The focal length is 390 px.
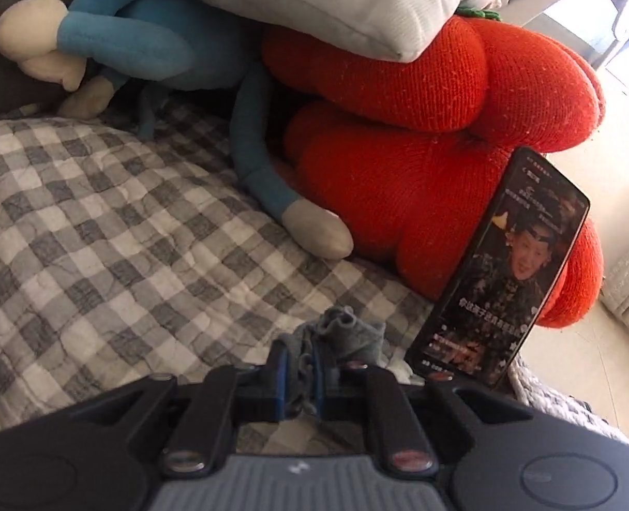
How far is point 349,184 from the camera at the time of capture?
0.921 ft

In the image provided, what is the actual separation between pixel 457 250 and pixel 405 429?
200 mm

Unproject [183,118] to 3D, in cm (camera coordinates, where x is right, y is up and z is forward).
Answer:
(-13.5, 14.3, 37.1)

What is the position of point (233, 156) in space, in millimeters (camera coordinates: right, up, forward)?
(-71, 86, 327)

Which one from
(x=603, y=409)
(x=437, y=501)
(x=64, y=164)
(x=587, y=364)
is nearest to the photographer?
(x=437, y=501)

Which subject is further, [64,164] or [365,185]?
[365,185]

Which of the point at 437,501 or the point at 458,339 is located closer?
the point at 437,501

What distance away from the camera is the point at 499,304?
230mm

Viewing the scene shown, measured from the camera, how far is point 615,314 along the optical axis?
5.483 feet

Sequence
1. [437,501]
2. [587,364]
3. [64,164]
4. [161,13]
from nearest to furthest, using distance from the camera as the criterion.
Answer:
[437,501], [64,164], [161,13], [587,364]

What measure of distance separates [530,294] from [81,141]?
0.328 meters

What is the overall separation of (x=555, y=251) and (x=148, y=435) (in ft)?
0.841

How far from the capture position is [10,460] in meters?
0.046

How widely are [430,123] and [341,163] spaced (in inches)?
2.94

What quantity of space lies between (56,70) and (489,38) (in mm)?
341

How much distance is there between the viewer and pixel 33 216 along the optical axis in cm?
17.3

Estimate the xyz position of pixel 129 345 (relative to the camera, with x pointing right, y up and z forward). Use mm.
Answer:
(-88, -43, 168)

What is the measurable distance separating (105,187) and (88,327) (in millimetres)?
107

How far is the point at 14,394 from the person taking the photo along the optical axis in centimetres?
12.3

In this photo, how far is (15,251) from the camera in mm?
158

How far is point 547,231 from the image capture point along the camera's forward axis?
22.3cm

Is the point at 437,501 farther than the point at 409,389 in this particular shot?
No

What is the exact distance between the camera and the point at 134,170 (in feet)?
0.802
